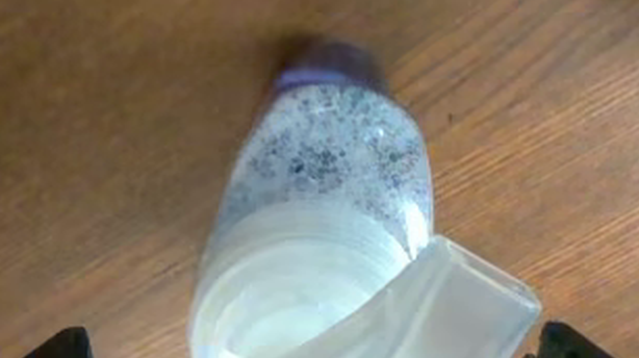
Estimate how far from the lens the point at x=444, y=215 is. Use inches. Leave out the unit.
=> 10
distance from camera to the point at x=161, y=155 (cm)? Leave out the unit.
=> 24
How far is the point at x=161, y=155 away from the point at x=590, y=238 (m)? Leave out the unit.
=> 0.16
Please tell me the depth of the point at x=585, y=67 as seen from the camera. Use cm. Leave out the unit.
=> 23
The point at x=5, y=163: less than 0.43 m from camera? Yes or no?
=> yes
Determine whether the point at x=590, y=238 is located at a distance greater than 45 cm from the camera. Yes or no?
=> no
